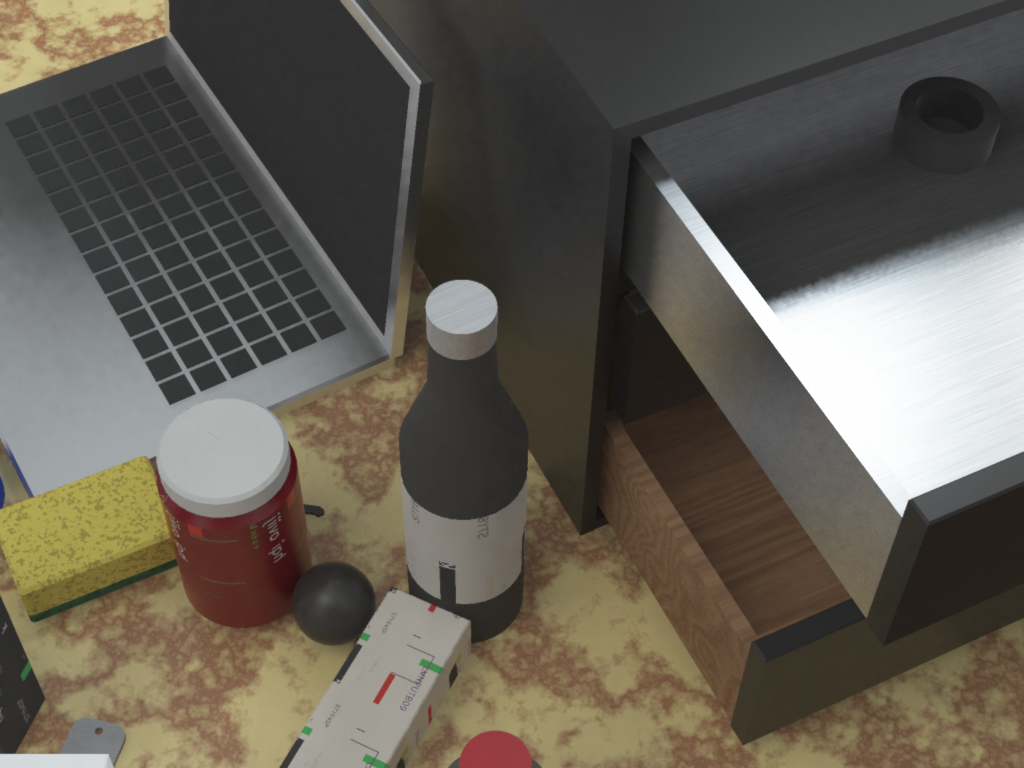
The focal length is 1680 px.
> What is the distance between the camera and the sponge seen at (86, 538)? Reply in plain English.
The sponge seen at (86, 538) sits 86.8 centimeters from the camera.
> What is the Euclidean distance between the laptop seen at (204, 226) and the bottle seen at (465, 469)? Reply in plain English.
Taking depth into account, the laptop seen at (204, 226) and the bottle seen at (465, 469) are 35.1 centimeters apart.
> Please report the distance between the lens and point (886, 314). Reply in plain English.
Seen from the camera, point (886, 314) lies at a depth of 73.9 centimeters.
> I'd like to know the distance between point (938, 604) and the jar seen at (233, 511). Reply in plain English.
The distance from point (938, 604) to the jar seen at (233, 511) is 32.9 centimeters.
